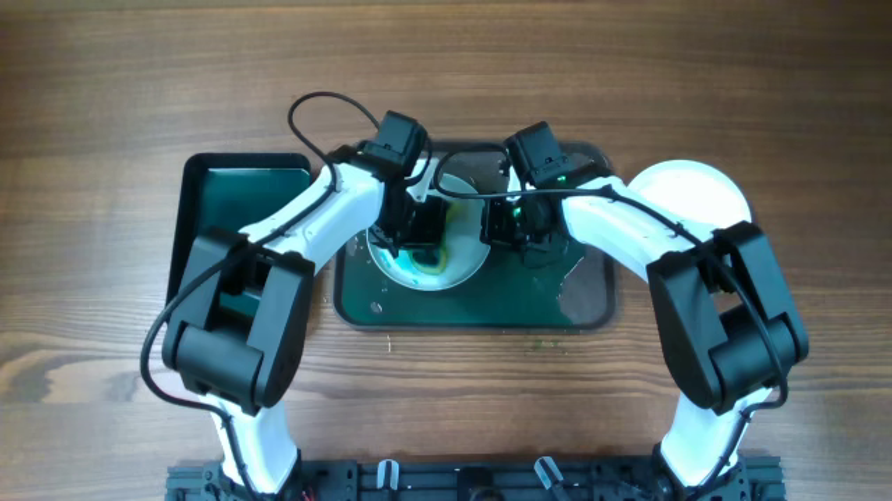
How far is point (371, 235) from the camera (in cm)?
84.6
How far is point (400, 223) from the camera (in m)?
0.781
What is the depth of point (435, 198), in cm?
82.9
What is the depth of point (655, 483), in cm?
70.7
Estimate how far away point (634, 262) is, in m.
0.568
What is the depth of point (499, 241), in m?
0.833
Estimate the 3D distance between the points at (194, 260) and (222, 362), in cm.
8.0
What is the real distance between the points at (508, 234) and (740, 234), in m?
0.375
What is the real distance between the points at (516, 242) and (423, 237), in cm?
12.4
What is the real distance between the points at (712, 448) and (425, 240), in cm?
40.6
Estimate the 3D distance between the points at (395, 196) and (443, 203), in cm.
15.7
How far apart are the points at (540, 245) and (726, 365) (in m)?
0.394
